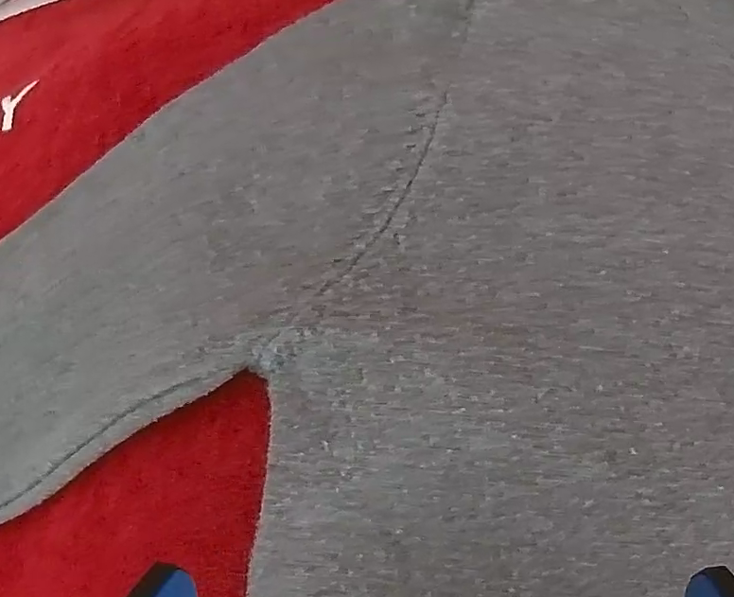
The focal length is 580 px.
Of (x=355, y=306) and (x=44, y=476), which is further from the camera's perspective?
(x=44, y=476)

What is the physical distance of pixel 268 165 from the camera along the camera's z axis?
200mm

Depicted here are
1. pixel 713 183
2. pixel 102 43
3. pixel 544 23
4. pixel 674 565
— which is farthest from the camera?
pixel 102 43

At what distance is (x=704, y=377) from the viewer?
143mm

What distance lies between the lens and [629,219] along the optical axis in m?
0.163

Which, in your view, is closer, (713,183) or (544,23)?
(713,183)

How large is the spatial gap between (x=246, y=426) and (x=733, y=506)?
150 mm

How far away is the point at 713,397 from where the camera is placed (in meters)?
0.141

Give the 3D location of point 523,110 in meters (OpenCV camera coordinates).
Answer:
(0.049, -0.063, 0.180)

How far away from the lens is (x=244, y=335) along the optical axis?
0.598ft

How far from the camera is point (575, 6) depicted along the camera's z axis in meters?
0.198

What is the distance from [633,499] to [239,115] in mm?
188

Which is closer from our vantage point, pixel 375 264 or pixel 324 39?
pixel 375 264

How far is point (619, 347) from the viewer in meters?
0.152

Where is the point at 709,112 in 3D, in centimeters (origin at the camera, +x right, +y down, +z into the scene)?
(11.5, -7.0, 17.1)

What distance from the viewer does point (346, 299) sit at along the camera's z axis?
174 millimetres

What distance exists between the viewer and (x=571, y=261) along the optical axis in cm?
16.3

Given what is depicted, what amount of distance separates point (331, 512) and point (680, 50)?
0.202 m

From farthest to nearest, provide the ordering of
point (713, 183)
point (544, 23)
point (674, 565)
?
point (544, 23), point (713, 183), point (674, 565)

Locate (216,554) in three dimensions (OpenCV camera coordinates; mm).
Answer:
(-51, 81, 173)

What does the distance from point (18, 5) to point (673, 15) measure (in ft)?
1.335

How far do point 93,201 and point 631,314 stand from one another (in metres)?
0.210

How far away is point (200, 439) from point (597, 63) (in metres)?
0.188
